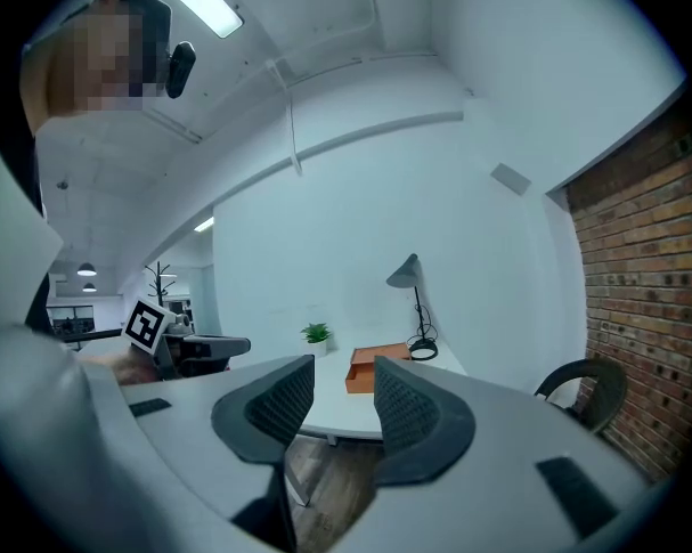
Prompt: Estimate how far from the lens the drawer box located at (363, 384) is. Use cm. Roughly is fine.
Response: 54 centimetres.

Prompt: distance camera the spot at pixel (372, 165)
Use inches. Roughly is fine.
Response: 39 inches.

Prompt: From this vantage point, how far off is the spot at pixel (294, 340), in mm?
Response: 1123 millimetres.

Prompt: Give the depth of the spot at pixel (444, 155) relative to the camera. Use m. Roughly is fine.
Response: 0.86 metres.

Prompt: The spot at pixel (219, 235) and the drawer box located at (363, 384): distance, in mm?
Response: 1704 millimetres.

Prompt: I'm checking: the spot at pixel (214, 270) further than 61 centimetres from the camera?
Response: Yes.

